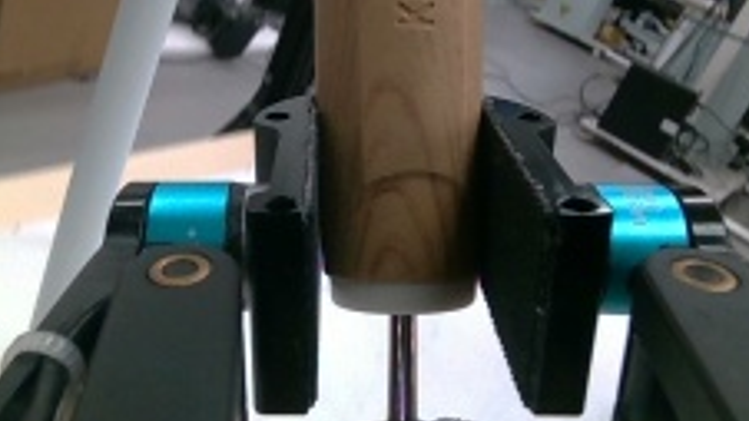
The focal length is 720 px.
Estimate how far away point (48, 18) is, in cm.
179.4
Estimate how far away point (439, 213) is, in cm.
9.8
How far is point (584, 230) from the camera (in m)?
0.076
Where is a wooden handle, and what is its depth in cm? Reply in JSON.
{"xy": [399, 14], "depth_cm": 9.8}
